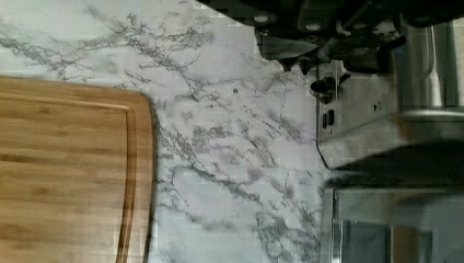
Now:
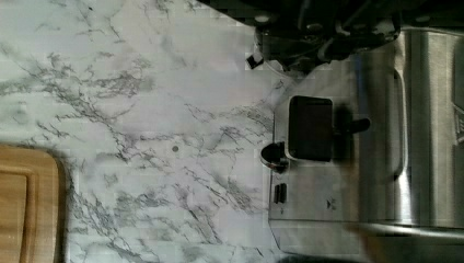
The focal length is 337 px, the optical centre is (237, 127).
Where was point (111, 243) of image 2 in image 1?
[191, 166]
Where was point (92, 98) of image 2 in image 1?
[166, 50]
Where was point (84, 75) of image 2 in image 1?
[158, 31]
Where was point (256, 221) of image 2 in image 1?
[305, 149]
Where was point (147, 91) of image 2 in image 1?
[209, 43]
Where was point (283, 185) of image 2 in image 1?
[331, 111]
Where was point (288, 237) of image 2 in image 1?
[336, 150]
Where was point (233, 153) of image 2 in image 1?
[283, 94]
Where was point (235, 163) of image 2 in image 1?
[285, 102]
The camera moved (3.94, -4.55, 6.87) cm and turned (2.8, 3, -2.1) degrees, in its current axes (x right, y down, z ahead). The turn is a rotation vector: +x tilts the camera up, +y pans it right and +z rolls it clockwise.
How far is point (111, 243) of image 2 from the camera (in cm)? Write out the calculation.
Same point in image 1: (191, 166)
Lens distortion: small
Corrected for the turn = (191, 166) rotated by (-2.8, -3, 2.1) degrees = (171, 181)
Shift in y = 181 - 243 = -62 px
Pixels from centre = 181 - 127 = 54 px
Depth = (focal length * move down - pixels from centre * move ahead) / shift = (337 * (-4.55) - 54 * 6.87) / (-62) = (-1533.35 - 370.98) / (-62) = -1904.33 / (-62) = 30.7 cm
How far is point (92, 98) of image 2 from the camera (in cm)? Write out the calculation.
Same point in image 1: (166, 50)
Lens distortion: small
Corrected for the turn = (166, 50) rotated by (-2.8, -3, 2.1) degrees = (151, 63)
Shift in x = 151 - 92 = 59 px
Pixels from centre = 151 - 237 = -86 px
Depth = (focal length * move right - pixels from centre * move ahead) / shift = (337 * 3.94 - (-86) * 6.87) / 59 = (1327.78 - (-590.82)) / 59 = 1918.6 / 59 = 32.5 cm
